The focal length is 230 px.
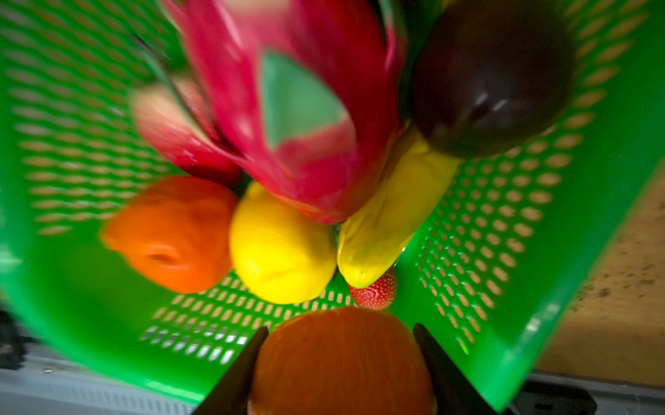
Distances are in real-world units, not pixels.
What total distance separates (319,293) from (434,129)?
0.398ft

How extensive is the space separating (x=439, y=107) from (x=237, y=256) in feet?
0.438

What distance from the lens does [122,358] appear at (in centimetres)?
13.2

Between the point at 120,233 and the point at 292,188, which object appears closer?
the point at 292,188

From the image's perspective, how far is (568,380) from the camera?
0.218 m

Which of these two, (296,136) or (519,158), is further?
(519,158)

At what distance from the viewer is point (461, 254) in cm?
13.8

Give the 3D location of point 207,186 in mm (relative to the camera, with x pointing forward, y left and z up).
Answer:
(152, 87, 11)

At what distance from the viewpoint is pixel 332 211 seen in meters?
0.114

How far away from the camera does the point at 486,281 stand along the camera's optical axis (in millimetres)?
118

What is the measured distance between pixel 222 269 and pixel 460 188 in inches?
6.42

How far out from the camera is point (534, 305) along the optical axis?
0.317 feet

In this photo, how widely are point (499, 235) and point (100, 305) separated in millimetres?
230

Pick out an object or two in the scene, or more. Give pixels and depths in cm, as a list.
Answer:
- dragon fruit (287, 107): 6.9 cm

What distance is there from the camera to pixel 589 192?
0.277 feet

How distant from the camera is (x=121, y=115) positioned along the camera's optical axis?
0.142 m

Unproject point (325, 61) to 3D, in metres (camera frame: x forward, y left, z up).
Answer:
(0.079, 0.005, 0.046)
